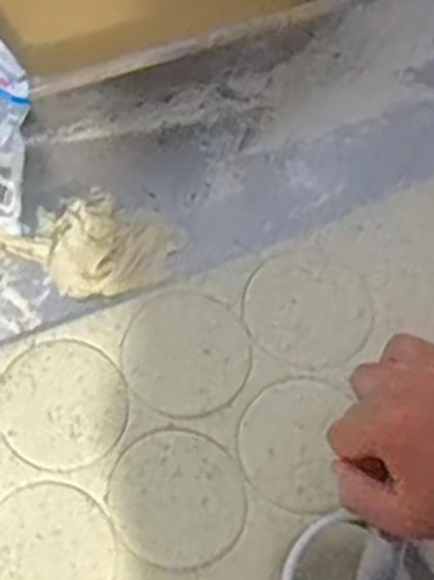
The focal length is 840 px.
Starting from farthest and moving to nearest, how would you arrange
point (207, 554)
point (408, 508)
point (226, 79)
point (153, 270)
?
point (226, 79)
point (153, 270)
point (207, 554)
point (408, 508)

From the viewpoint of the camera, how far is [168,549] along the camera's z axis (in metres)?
0.598

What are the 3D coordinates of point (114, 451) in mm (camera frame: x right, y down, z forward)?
(-76, 120, 621)

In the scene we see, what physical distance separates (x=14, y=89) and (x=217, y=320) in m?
0.235

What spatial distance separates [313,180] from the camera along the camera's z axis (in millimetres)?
730

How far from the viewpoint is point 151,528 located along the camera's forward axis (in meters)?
0.602

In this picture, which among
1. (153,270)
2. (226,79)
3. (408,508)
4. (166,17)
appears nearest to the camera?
(408,508)

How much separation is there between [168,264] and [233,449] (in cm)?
15.7

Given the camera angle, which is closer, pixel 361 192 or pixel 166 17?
pixel 361 192

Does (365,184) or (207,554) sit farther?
(365,184)

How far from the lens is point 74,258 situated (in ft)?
2.178

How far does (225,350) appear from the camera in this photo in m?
0.660

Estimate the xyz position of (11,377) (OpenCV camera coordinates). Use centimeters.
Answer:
(-16.0, 6.8, 64.1)

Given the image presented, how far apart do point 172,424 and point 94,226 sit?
170 millimetres

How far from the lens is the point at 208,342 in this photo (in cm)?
66.0

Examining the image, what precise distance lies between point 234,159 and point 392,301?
0.180 meters

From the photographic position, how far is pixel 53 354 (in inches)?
25.57

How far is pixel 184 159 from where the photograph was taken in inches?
28.65

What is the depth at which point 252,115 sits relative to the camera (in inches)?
29.35

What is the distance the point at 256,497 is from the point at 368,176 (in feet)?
0.958

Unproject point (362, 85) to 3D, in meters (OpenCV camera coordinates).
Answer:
(0.131, -0.186, 0.781)

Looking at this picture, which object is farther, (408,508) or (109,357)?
(109,357)

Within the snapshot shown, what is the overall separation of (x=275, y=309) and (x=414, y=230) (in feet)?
0.446
